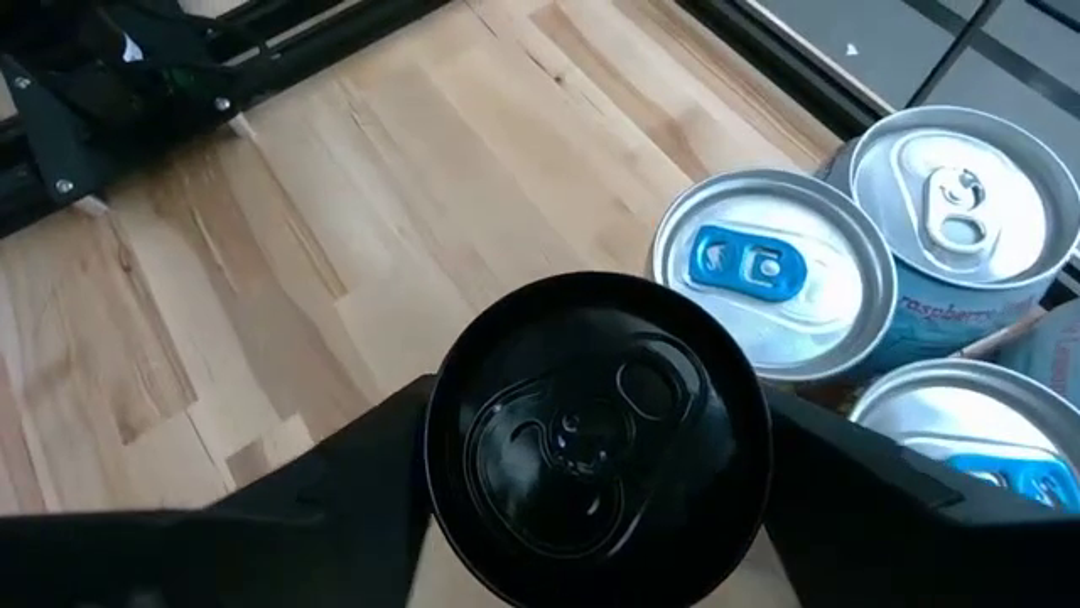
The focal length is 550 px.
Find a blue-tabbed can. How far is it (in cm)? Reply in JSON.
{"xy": [775, 291], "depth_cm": 11.7}
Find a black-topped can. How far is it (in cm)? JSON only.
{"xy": [588, 429], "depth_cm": 8.8}
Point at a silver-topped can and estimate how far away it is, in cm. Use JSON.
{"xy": [964, 186], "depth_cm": 13.6}
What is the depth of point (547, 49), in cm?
38.8
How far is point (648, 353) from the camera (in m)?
0.091
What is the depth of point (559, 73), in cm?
37.9
